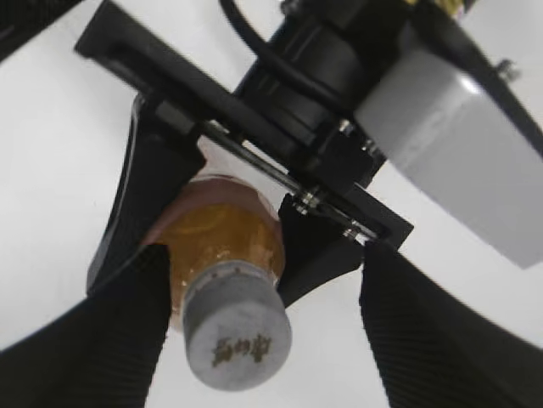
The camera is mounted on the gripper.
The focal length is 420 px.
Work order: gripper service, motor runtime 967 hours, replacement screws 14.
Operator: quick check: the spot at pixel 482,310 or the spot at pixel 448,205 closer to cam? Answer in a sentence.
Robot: In the depth comparison of the spot at pixel 482,310 and the spot at pixel 448,205, the closer one is the spot at pixel 448,205.
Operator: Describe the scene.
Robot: A black robotic gripper is seen close up over a plain white surface. Between its jaws is a small container with amber-coloured contents and a grey lid with brown markings. A grey, block-like part and a black cable are visible on the mechanism.
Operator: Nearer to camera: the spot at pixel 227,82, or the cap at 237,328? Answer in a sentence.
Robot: Measured from the camera, the closer of the spot at pixel 227,82 and the cap at 237,328 is the cap at 237,328.
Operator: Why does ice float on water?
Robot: Ice floats because it is less dense than liquid water.
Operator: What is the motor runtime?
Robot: 967 hours
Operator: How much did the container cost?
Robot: The photo doesn't show a price, so I can't tell.
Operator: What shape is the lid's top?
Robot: The top of the lid is round.
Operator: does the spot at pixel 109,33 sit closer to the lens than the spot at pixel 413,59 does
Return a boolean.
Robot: False
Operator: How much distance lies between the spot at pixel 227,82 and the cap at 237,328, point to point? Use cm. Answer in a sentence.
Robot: distance from the spot at pixel 227,82 to the cap at 237,328 is roughly 23.1 cm
